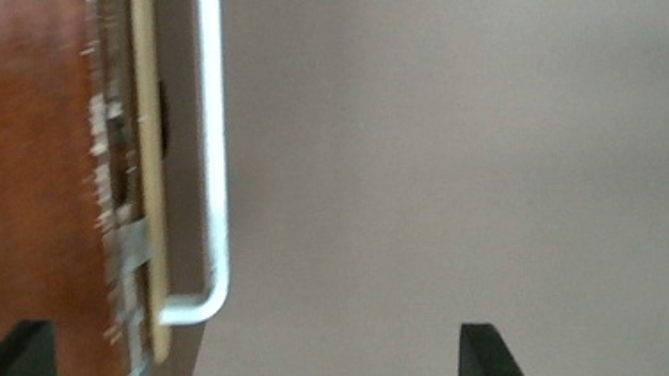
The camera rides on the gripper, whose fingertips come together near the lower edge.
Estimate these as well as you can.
<question>Compared with the jaws, is the handle on the left or the right?</question>
<answer>left</answer>
<question>If the hand keeps moving straight where it points, how far until the fingertips are level with the handle in centimeters? Just the number.</question>
<answer>14.5</answer>
